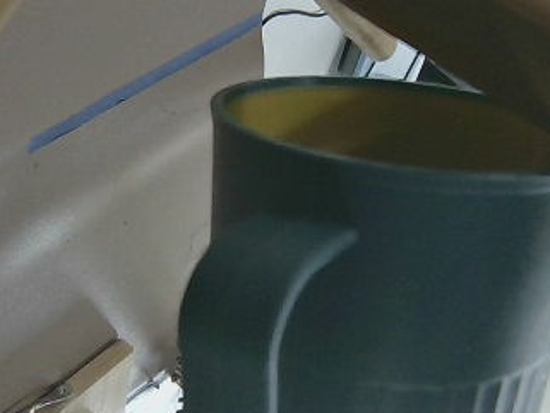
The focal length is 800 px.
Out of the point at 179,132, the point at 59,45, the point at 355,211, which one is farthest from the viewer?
the point at 179,132

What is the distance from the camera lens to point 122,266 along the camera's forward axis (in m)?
0.576

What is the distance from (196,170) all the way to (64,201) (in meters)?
0.137

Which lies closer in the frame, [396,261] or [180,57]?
[396,261]

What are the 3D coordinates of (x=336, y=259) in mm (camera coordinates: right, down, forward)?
(10, 9, 133)

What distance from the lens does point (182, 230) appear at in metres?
0.625

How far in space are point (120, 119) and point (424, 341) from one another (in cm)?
35.1

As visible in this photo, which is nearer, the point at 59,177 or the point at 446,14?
the point at 446,14

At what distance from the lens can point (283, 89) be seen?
0.171m

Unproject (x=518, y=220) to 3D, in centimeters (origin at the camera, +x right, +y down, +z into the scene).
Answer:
(4.1, 0.2, 13.3)

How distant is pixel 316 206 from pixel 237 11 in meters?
0.385

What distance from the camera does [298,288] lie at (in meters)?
0.126

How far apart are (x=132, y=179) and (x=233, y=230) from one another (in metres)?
0.386

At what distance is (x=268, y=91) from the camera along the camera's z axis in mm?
170

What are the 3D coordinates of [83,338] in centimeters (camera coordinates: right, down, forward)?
(-14.2, 9.8, 59.3)

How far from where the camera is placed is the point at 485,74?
146 millimetres

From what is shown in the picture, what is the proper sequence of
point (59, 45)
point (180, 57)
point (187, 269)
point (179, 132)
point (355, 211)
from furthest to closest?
point (187, 269)
point (179, 132)
point (180, 57)
point (59, 45)
point (355, 211)

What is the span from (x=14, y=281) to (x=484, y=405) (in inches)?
14.77

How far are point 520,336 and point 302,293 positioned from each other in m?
0.042

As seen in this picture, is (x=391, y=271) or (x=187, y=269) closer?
(x=391, y=271)

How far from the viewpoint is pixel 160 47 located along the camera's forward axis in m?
0.451

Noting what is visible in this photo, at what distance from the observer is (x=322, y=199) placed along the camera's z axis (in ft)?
0.430

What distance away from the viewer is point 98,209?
19.70 inches
